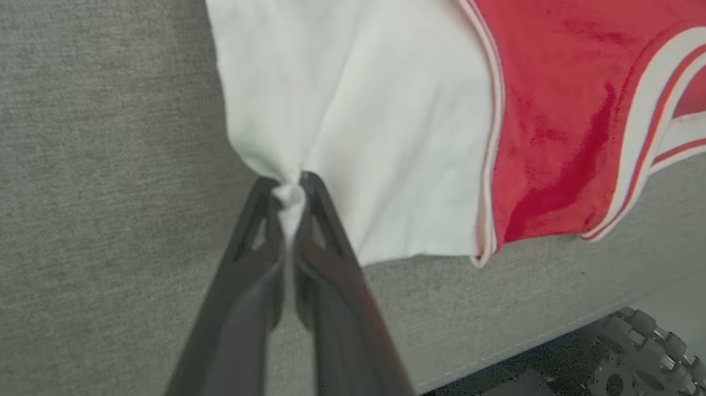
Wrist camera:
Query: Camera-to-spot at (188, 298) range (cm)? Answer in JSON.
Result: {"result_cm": 14.7}
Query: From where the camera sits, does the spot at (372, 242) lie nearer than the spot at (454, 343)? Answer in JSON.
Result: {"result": true}
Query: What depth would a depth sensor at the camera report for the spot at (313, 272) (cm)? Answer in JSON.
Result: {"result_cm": 7.9}
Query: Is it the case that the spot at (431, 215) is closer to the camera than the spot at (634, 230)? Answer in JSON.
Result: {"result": true}
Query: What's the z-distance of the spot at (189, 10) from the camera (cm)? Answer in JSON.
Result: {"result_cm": 13.2}
